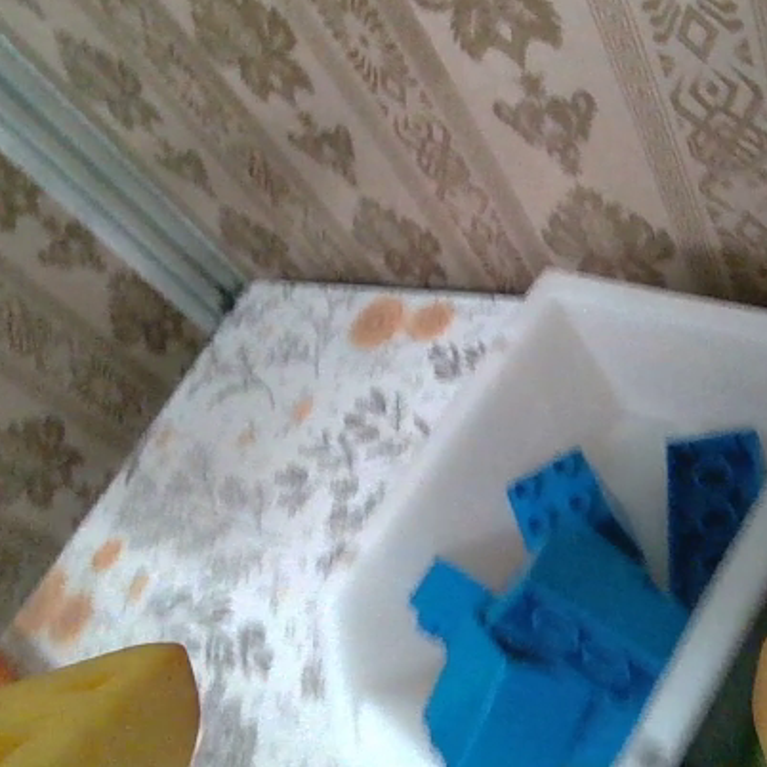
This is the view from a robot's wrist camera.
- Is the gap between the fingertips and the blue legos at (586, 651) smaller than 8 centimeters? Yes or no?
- No.
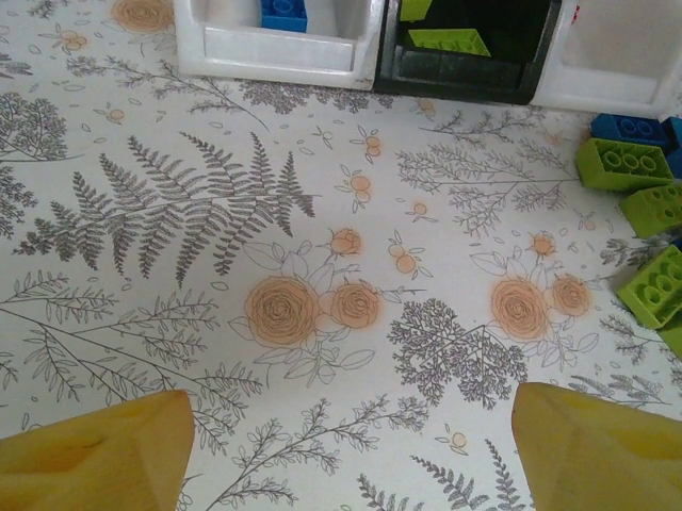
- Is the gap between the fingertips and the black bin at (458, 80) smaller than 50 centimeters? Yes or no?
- Yes.
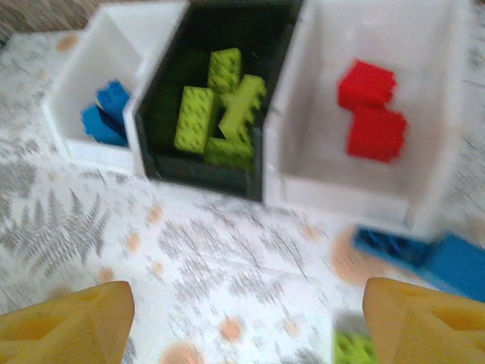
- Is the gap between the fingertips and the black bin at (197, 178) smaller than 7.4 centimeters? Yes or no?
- No.
